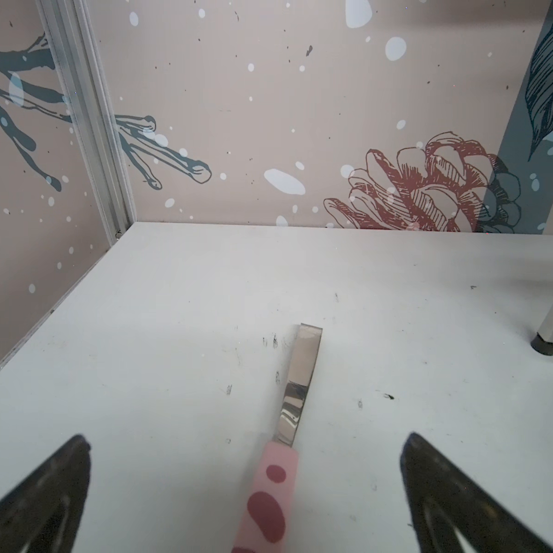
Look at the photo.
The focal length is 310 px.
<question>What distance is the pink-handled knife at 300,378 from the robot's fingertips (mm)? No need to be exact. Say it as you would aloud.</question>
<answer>One hundred fifty-one millimetres.</answer>
